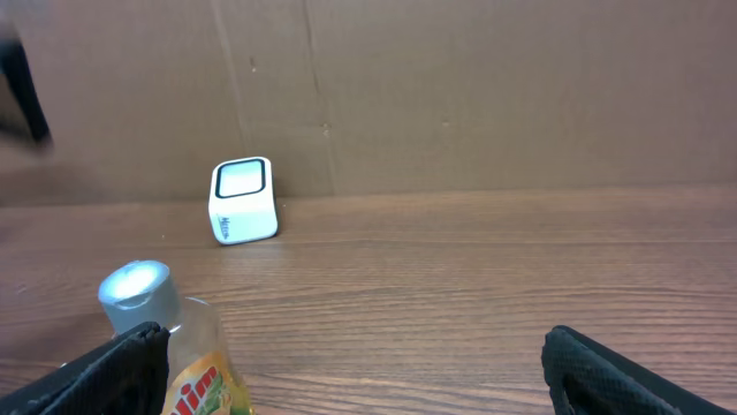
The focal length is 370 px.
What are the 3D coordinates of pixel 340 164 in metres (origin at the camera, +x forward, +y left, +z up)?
(0.629, 0.041, 0.070)

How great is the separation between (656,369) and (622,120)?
0.37m

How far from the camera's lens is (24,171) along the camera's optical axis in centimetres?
76.2

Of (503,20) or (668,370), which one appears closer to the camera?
(668,370)

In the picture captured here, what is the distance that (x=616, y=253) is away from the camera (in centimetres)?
42.1

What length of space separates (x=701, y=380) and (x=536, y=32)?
0.42 m

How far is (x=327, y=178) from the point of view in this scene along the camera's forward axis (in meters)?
0.65

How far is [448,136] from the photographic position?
0.58 m

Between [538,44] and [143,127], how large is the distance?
659 millimetres

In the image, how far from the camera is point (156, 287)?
0.580 feet

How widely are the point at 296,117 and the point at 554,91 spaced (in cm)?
38.8

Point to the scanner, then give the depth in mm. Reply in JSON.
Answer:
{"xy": [244, 198], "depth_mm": 522}

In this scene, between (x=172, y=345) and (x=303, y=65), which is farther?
(x=303, y=65)

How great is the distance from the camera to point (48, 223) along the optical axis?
0.69 m

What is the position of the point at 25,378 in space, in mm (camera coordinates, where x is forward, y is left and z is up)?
(343, 314, -160)

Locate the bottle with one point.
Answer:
(168,339)

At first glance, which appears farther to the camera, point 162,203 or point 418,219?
point 162,203

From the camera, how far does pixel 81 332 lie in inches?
15.53

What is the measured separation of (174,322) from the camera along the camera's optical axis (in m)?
0.19
